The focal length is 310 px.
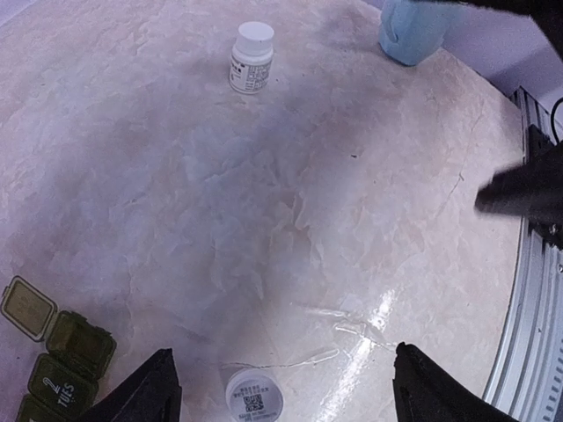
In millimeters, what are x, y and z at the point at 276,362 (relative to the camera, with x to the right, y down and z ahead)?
(-4, 93, 177)

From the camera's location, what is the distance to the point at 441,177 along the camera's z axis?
267 mm

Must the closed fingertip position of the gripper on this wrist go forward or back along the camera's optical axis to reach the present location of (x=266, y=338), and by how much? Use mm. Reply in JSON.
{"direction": "forward", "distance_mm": 88}

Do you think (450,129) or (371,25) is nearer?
(450,129)

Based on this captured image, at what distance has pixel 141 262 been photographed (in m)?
0.185

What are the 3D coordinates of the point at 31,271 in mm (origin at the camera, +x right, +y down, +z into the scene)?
(-174, 41, 163)

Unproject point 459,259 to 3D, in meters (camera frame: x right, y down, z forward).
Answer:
(0.151, 0.041, 0.234)

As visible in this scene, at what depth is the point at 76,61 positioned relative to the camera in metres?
0.242

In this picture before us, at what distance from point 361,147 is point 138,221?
18.9 centimetres

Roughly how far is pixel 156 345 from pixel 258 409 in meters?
0.080

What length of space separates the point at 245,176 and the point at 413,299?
154 millimetres

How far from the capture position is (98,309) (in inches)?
6.55

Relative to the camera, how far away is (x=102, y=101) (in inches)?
9.00

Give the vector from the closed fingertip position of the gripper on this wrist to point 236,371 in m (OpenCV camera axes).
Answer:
(-0.029, 0.046, 0.076)

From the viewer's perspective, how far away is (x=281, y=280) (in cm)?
20.0

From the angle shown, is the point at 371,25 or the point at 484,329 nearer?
the point at 484,329

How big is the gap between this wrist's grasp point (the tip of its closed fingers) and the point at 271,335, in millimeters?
94

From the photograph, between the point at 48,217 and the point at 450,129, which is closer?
the point at 48,217

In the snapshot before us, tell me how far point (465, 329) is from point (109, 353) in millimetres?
255

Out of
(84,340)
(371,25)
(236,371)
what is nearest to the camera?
(84,340)

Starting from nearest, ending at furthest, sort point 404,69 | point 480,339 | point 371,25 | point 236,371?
1. point 236,371
2. point 480,339
3. point 404,69
4. point 371,25

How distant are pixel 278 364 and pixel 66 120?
254 mm

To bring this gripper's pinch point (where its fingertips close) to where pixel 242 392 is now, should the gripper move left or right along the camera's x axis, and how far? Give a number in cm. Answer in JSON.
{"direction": "left", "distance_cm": 1.9}

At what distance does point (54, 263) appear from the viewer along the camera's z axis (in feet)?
0.557

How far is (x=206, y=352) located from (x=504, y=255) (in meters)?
0.276

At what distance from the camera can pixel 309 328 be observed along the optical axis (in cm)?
19.0

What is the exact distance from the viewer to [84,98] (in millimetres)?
227
